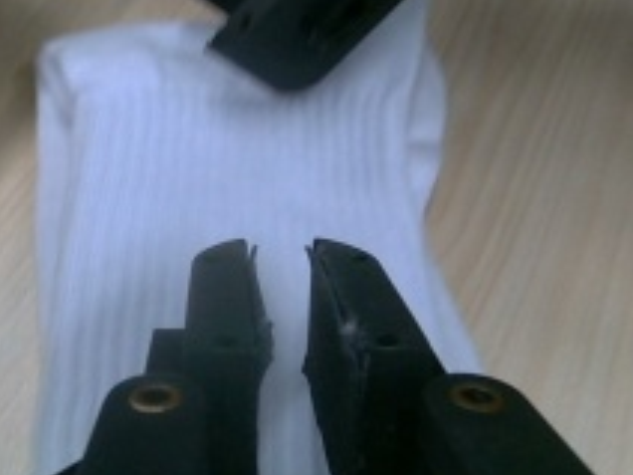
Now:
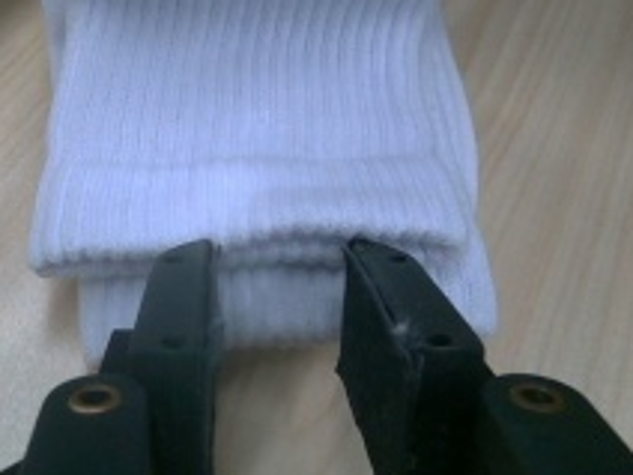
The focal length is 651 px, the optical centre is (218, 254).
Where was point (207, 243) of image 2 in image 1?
moved
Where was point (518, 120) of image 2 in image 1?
[506, 256]
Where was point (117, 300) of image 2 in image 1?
out of view
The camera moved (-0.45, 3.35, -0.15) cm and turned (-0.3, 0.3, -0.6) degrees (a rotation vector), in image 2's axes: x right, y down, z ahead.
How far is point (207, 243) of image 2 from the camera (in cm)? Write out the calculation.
In image 1: it moved, so can't triangulate
Estimated depth ≈ 9.4 cm
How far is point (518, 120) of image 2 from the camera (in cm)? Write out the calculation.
In image 1: (506, 256)
Lens distortion: small
Corrected for the turn = (506, 256) rotated by (0.3, -0.3, 0.6) degrees = (502, 256)
Disparity in y = 256 - 120 = 136 px
Pixels from centre = 256 - 254 = 2 px
Depth = (focal length * move down - pixels from centre * move ahead) / disparity = (651 * 3.35 - 2 * (-0.15)) / 136 = (2180.85 - (-0.3)) / 136 = 2181.15 / 136 = 16.0 cm
